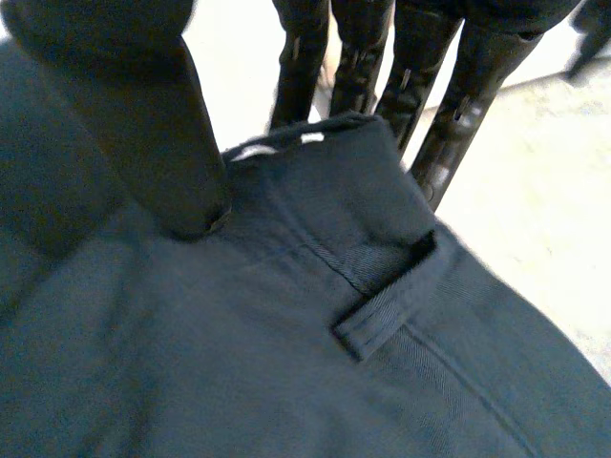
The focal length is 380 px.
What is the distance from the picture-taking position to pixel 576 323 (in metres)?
0.569

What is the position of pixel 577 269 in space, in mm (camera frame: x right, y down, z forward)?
(443, 70, 601)

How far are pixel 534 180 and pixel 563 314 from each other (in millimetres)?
252

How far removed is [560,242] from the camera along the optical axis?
0.629 meters

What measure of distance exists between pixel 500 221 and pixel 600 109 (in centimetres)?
28.7

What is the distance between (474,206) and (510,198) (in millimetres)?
63

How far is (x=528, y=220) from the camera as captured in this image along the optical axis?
0.671 meters

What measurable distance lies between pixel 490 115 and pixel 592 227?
1.033 feet

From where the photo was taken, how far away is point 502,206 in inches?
27.72

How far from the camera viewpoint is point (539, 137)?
0.731 metres

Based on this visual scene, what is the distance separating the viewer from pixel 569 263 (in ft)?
1.999

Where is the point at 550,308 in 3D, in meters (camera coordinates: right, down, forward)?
(0.395, 0.132, 0.593)

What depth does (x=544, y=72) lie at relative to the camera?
2.586 ft

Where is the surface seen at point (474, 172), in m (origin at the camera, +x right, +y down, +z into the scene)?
(0.352, -0.110, 0.764)

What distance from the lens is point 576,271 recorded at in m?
0.600

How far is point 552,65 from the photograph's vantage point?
78.3 cm
